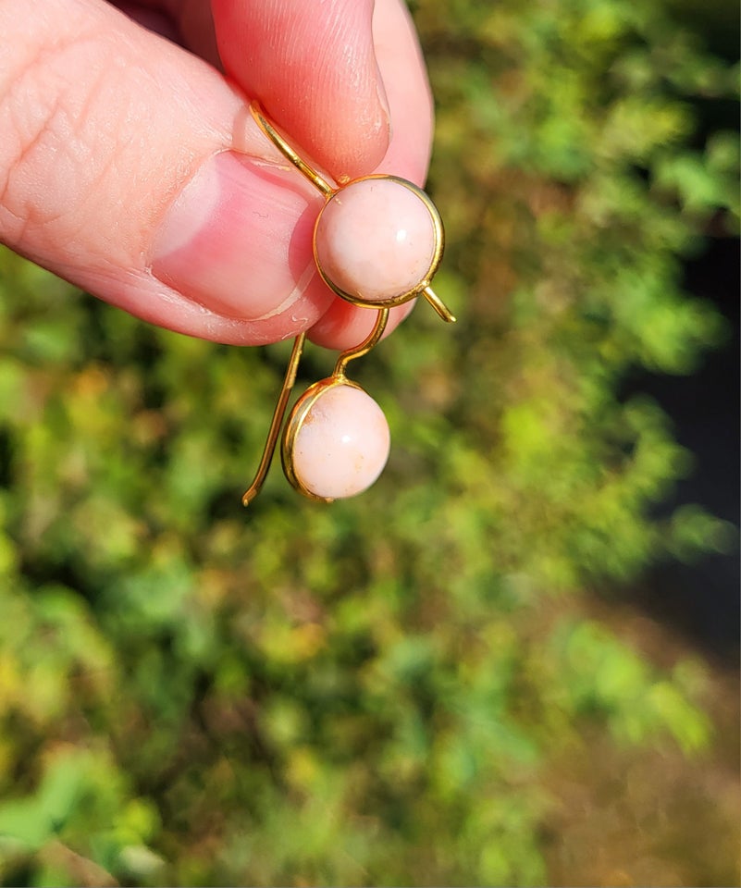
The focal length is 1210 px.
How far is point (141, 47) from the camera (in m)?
0.104
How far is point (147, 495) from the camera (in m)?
0.150
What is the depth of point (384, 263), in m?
0.104
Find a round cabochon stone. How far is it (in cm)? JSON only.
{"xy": [376, 240], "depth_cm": 10.3}
